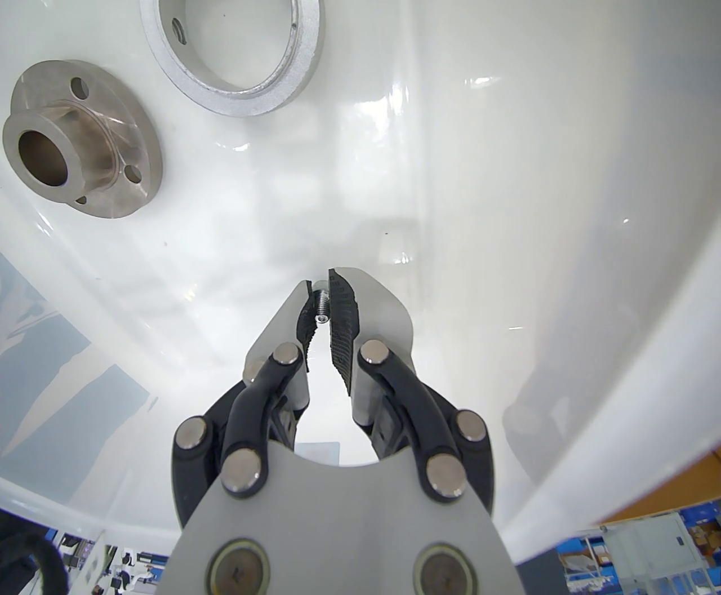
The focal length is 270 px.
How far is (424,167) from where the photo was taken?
0.332 feet

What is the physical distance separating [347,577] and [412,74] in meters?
0.126

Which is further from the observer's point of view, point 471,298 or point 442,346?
point 442,346

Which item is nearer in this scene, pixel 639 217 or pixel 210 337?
pixel 639 217

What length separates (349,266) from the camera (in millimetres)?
132

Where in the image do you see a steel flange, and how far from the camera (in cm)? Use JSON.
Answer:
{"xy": [78, 147], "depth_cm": 8.1}

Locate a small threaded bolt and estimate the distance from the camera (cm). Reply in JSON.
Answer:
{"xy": [320, 306], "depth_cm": 12.3}

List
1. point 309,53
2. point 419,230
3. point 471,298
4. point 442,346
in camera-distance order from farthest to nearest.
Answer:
point 442,346
point 471,298
point 419,230
point 309,53

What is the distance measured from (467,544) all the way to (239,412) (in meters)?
0.057

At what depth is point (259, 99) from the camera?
0.082 metres

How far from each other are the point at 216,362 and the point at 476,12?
0.218 m

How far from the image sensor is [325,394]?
0.208m

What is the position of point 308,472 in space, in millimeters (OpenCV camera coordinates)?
(-8, 40, 58)

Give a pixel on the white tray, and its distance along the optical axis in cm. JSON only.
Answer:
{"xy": [479, 169], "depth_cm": 10.1}

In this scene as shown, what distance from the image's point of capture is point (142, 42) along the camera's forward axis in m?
0.080

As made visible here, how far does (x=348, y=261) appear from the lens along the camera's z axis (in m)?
0.130

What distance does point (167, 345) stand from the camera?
178 millimetres

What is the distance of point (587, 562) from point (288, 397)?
279.08 inches

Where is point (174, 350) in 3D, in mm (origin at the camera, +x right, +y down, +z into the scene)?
(-116, 43, 181)

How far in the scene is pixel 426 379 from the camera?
19.0 centimetres

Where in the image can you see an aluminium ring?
[236,50]
